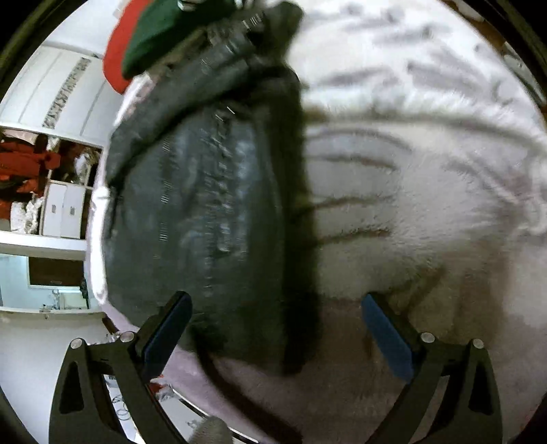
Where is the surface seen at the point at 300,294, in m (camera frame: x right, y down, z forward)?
(0.021, 0.049, 0.160)

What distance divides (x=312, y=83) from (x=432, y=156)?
0.132 meters

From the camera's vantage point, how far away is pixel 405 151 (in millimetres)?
124

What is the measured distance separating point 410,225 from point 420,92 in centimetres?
11.5

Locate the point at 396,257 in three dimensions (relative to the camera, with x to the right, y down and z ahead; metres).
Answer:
(0.083, 0.017, 0.126)

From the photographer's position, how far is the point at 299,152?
0.171 meters

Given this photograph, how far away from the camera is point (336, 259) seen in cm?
14.8

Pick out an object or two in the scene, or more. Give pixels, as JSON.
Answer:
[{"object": "dark grey folded garment", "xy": [205, 205]}]

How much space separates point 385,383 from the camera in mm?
113

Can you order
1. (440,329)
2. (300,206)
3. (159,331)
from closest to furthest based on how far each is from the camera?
(159,331), (440,329), (300,206)

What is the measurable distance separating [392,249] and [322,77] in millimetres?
171

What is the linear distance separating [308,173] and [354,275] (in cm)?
8.7

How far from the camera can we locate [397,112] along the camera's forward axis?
0.415ft

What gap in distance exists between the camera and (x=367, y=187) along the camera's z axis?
0.459 feet

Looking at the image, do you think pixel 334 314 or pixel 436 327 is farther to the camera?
pixel 334 314

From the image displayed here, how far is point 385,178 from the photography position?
0.133 m

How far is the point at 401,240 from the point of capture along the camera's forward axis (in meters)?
0.124

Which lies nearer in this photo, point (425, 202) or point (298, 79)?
point (425, 202)
